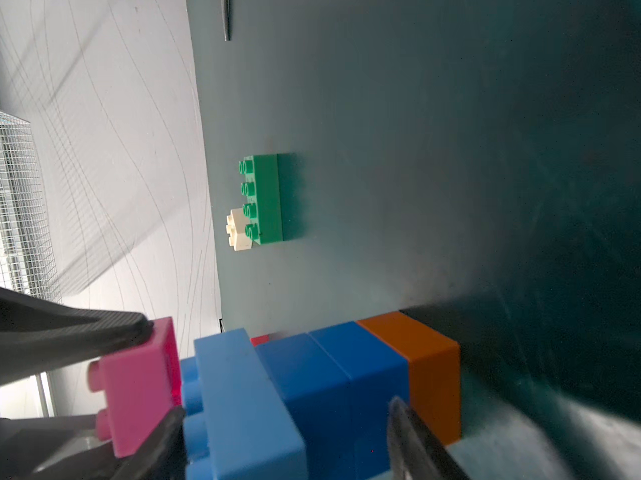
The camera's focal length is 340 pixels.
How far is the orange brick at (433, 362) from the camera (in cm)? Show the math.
True size ≈ 1.9 cm
Endpoints: (409, 379), (459, 345)
Size in the image = √((459 - 409)² + (379 - 345)²) = 60 px
Depth = focal length · true size / size in the image = 340 · 1.9 / 60 = 10.8 cm
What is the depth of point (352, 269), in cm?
16.2
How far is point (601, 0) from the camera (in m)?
0.063
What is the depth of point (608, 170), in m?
0.065
